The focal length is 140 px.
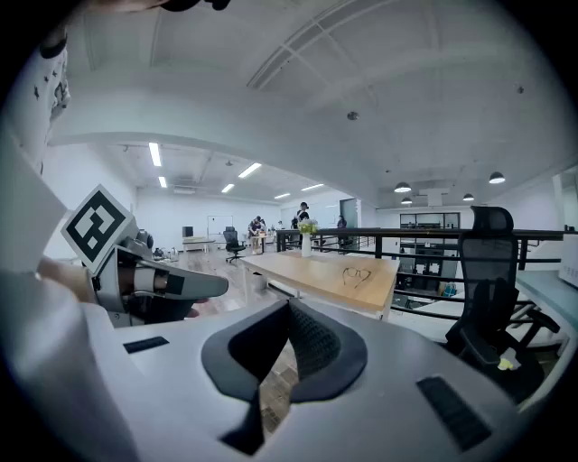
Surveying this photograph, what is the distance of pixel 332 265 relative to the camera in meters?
0.968

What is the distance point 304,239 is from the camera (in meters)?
1.324

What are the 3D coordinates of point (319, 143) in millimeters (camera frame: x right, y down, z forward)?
(688, -2046, 2813)

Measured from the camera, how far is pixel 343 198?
5769mm

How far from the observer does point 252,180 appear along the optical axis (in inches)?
228.05

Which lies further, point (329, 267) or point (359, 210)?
point (359, 210)

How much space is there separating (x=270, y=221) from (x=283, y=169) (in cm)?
470.7

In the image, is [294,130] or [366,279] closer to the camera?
[366,279]

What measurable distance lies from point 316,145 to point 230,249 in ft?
12.406

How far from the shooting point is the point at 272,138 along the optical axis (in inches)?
81.78

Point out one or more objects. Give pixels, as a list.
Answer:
- glasses (357,275)

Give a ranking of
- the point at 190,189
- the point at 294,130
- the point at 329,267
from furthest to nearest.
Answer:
the point at 190,189
the point at 294,130
the point at 329,267

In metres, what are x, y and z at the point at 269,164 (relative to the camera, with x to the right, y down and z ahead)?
(-0.350, -1.171, 2.222)

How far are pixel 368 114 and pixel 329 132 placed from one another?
1006 mm

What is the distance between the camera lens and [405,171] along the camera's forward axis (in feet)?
13.132

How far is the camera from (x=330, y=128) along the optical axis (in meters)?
2.674

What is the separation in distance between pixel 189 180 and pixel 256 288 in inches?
227.78

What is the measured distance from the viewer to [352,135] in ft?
9.260
